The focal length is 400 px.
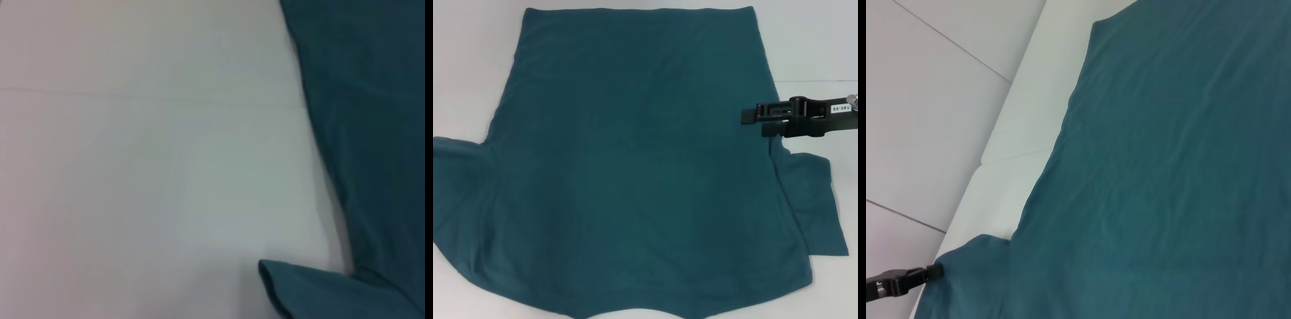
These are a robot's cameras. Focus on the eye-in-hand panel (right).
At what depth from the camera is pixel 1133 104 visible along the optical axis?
549 mm

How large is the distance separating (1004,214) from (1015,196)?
3.6 cm

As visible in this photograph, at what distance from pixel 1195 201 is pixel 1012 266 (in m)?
0.30

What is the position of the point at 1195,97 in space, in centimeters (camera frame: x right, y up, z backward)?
(12.9, 7.3, -46.4)

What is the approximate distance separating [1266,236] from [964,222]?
1.995 ft

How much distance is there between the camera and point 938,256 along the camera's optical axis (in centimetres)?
81.9

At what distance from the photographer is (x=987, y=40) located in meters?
0.95

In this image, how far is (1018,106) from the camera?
86.5 cm

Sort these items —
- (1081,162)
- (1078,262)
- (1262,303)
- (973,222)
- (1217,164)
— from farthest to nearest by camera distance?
(973,222), (1081,162), (1078,262), (1217,164), (1262,303)

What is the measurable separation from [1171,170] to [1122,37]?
0.32m

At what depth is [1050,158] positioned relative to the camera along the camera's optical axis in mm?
647

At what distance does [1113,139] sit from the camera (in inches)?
21.44

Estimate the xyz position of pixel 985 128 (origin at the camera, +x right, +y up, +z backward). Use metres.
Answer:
(-0.221, 0.074, -0.921)

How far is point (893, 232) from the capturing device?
0.78 metres

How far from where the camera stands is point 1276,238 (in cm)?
31.8

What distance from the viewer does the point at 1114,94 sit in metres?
0.60

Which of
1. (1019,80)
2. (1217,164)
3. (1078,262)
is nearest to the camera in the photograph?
(1217,164)

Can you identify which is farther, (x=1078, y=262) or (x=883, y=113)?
(x=883, y=113)

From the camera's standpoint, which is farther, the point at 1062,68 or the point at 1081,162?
the point at 1062,68

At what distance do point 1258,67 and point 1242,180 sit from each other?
129 mm

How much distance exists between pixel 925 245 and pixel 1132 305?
0.56 metres

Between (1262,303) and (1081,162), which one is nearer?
(1262,303)

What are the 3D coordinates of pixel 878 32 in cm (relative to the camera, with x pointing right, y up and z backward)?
(-39.6, 25.1, -79.0)
